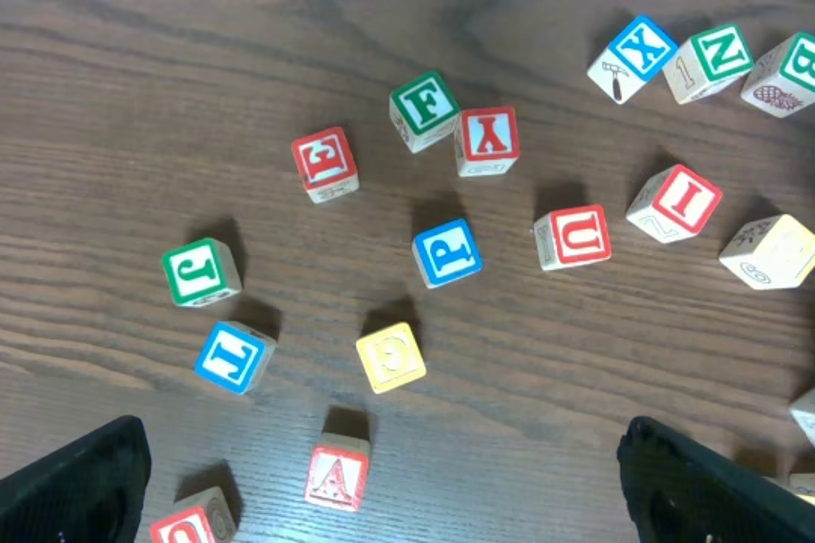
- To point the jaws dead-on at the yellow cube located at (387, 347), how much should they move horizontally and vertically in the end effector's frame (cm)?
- 0.5 cm right, 7.9 cm down.
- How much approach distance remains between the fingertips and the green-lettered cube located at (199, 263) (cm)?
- Roughly 17.0 cm.
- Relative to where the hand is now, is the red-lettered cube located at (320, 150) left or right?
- Left.
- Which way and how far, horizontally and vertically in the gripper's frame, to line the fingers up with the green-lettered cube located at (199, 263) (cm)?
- 9.7 cm left, 4.0 cm down.
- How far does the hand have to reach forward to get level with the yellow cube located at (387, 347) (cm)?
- Roughly 14.7 cm.
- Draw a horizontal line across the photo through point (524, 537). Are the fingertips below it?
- No.
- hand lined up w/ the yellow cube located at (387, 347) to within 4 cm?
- No.
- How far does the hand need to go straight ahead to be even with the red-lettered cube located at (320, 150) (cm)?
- Roughly 20.3 cm.
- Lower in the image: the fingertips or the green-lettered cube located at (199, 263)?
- The fingertips.
